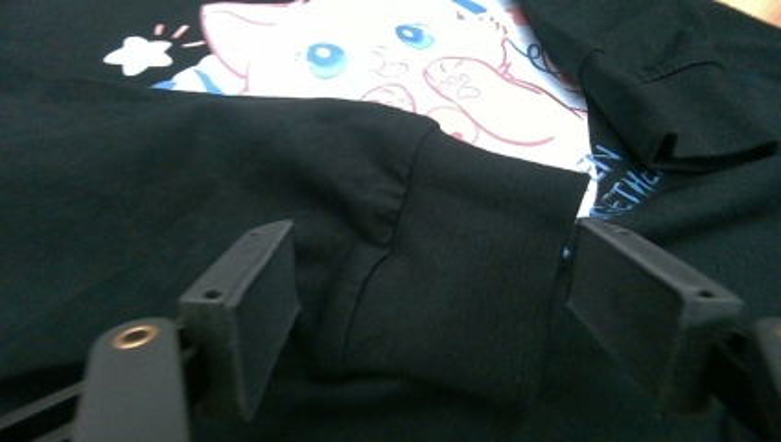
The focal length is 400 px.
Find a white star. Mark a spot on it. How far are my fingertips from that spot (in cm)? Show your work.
Where the fingertips would meet: pixel (425, 247), depth: about 11.4 cm
White star: pixel (139, 56), depth: about 17.5 cm
Ahead = object depth - fingertip depth = 17.5 - 11.4 = 6.1 cm
Right of the fingertips: about -12.1 cm
Down from the fingertips: about -8.0 cm
Total distance = sqrt(ahead^2 + right^2 + down^2) = sqrt(6.1^2 + (-12.1)^2 + (-8.0)^2) = 15.7 cm
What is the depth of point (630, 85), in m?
0.158
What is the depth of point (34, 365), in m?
0.087
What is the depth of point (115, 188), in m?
0.114
